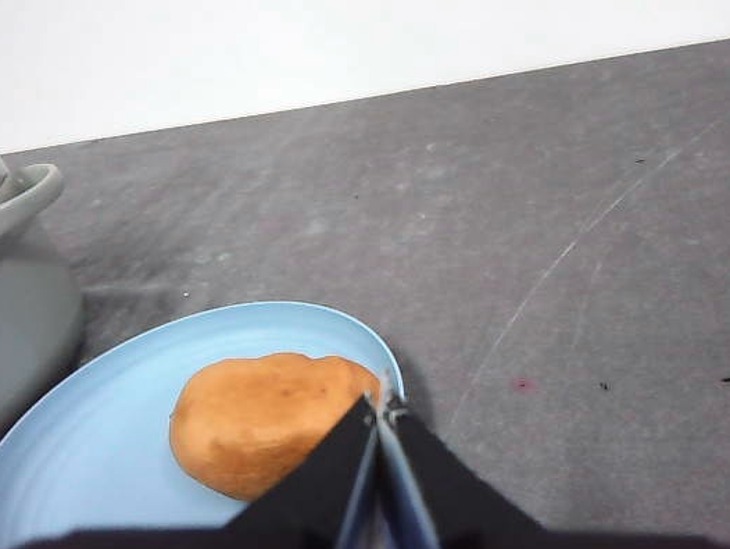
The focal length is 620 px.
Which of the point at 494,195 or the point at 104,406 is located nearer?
the point at 104,406

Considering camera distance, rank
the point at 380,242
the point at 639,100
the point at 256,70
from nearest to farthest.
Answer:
1. the point at 380,242
2. the point at 639,100
3. the point at 256,70

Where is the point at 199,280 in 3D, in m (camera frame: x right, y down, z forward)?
(-0.122, 0.004, 0.463)

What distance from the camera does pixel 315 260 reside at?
450mm

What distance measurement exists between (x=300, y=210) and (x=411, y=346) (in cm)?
22.2

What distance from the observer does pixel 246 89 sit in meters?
0.80

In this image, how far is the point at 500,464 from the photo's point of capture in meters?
0.27

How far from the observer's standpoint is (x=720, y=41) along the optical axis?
0.66 m

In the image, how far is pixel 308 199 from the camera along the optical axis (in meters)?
0.55

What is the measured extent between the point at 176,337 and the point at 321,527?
309mm

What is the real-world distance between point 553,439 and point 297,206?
0.33 metres

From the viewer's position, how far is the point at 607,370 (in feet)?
0.97

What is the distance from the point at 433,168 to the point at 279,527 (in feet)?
1.59

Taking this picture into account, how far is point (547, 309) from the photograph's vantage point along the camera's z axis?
346 millimetres

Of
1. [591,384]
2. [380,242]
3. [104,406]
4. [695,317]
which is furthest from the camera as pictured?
[380,242]

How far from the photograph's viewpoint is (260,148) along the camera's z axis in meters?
0.69

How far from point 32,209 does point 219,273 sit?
161mm

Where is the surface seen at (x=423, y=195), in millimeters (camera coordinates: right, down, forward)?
(47, -63, 501)

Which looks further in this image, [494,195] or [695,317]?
[494,195]

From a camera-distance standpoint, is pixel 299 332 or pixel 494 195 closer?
pixel 299 332

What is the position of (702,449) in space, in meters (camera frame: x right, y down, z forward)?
(0.136, 0.071, 0.249)

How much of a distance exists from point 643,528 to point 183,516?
0.614ft

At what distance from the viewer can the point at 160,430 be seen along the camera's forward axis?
324 millimetres
